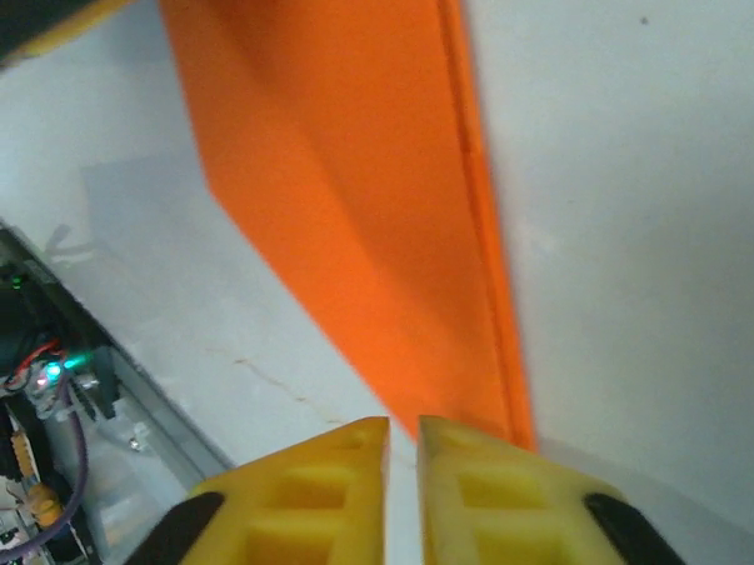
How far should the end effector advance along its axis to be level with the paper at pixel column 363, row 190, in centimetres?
~2.9 cm
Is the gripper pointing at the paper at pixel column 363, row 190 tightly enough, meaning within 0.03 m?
Nope
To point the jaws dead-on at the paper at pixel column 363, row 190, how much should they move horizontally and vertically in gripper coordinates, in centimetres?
Left: 0.9 cm; up: 4.0 cm
